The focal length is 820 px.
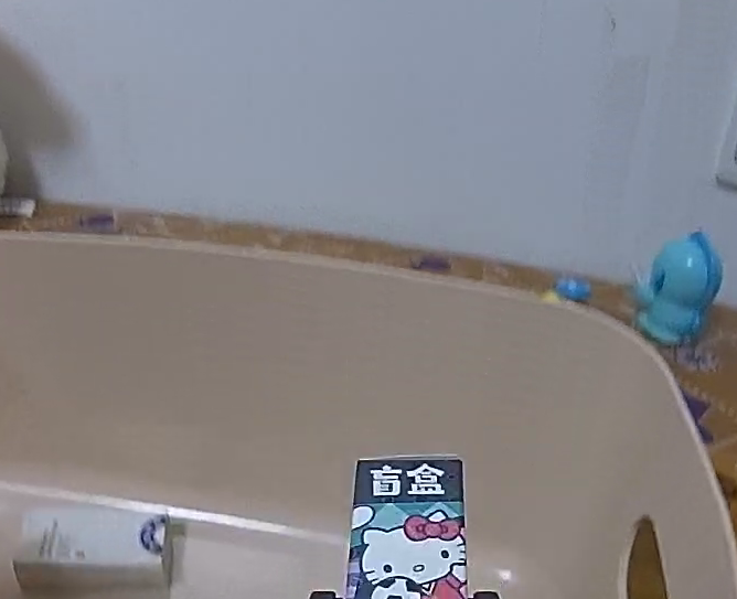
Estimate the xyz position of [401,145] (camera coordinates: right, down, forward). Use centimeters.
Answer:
(2.2, -10.7, 56.2)

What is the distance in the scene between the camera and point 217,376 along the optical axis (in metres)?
0.30

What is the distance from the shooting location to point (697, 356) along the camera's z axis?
48.7 centimetres

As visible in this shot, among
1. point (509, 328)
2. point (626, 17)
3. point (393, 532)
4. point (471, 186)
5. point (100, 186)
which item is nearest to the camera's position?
point (393, 532)

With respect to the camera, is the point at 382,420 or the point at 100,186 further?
the point at 100,186

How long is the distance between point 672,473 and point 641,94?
363mm

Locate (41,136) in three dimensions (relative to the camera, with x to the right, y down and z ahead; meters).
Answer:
(-0.256, -0.134, 0.606)

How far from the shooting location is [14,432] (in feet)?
1.07

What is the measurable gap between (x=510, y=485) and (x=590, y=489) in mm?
35

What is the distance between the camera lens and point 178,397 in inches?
12.06

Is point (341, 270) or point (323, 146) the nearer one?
point (341, 270)

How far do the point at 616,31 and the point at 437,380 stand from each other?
0.32m

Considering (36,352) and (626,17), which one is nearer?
(36,352)

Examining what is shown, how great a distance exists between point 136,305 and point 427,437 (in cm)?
11.7

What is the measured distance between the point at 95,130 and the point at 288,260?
0.38m

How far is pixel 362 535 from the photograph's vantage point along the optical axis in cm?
14.4

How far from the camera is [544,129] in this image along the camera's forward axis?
1.764 ft

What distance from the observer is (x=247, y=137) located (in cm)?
57.9

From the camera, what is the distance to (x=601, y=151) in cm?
53.6

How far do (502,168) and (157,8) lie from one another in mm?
266

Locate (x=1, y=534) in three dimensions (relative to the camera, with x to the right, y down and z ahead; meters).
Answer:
(-0.155, 0.093, 0.310)

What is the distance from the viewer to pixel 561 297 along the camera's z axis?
1.626 ft

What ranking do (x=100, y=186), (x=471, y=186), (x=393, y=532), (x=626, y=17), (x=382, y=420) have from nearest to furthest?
(x=393, y=532) < (x=382, y=420) < (x=626, y=17) < (x=471, y=186) < (x=100, y=186)
